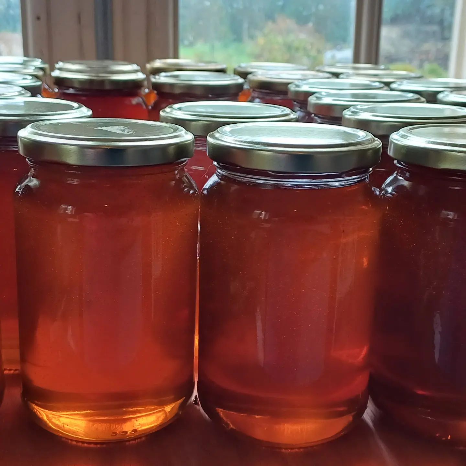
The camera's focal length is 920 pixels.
the silver metal lid located at (105,143) z distance from camera - 364 millimeters
the red-tinted honey jar located at (286,281) z distance from camera - 389 millimeters
point (278,224) z distance from camera - 382 millimeters
point (229,223) z distance from camera - 392 millimeters
point (116,317) z distance from camera - 390 millimeters
